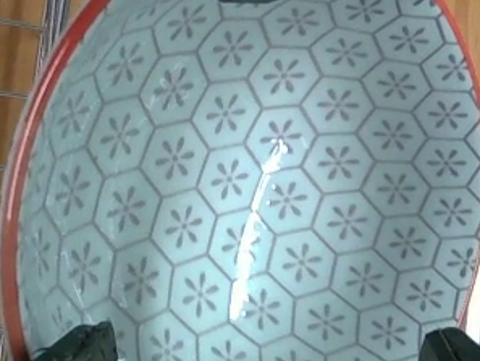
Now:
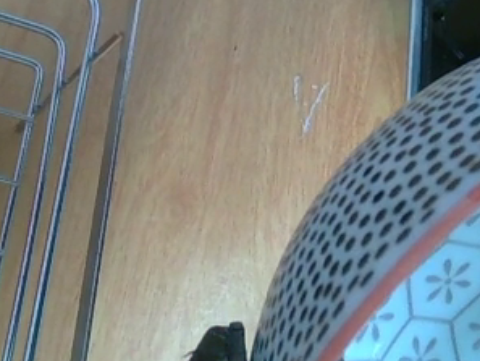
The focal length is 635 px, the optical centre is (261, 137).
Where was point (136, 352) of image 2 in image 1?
hidden
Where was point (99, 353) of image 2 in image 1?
hidden
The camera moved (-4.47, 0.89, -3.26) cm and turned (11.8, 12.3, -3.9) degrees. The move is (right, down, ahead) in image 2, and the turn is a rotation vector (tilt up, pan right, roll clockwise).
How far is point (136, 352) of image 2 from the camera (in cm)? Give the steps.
Match in image 1: hidden, so can't triangulate
Estimated depth ≈ 28.7 cm
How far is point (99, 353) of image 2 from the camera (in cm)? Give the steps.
Match in image 1: hidden, so can't triangulate
Estimated depth ≈ 27.9 cm
